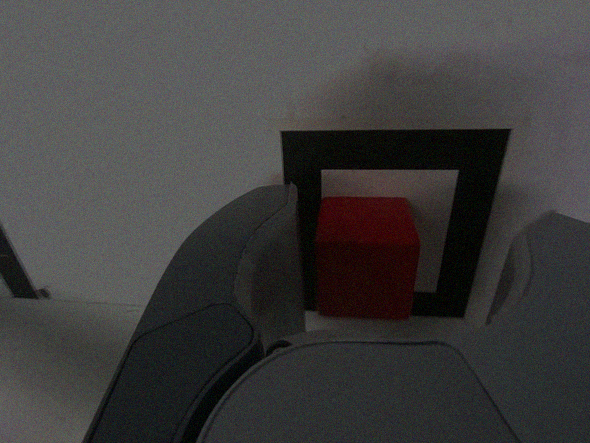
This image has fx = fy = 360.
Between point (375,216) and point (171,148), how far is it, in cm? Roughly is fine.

Roughly 10 cm

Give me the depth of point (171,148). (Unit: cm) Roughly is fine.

Roughly 17 cm

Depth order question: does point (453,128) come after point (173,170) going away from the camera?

No

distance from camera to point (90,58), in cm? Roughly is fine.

Roughly 16 cm

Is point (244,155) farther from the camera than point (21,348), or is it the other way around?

Point (21,348)

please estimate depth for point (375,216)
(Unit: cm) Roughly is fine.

Roughly 16 cm

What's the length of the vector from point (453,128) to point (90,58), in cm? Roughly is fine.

Roughly 16 cm

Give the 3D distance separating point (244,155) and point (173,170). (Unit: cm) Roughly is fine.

Roughly 4 cm

